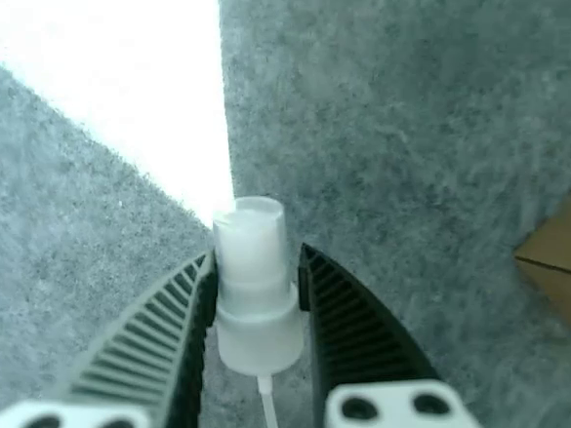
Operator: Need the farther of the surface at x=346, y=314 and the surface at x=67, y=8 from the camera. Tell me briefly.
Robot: the surface at x=67, y=8
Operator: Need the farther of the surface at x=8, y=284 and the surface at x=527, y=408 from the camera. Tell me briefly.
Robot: the surface at x=527, y=408
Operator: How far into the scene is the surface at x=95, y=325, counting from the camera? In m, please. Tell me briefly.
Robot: I'd say 0.207 m.
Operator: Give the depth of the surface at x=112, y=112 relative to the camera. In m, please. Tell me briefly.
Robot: Looks like 0.200 m.
